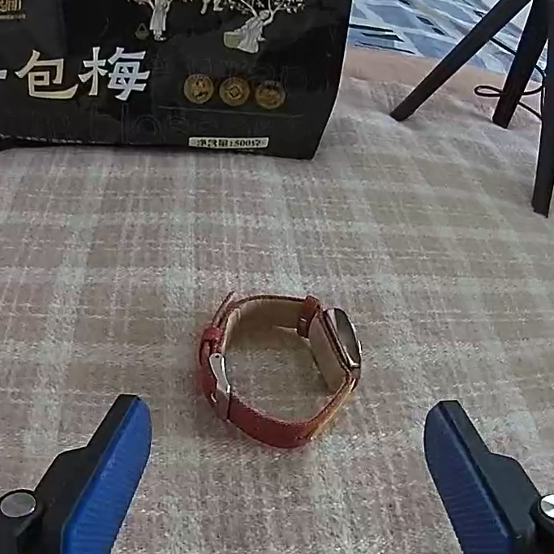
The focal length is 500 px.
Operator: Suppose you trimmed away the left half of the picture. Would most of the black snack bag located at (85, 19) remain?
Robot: no
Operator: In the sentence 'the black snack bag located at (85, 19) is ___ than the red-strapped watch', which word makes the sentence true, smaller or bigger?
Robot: bigger
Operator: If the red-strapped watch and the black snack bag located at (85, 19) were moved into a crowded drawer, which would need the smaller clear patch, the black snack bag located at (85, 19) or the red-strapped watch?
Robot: the red-strapped watch
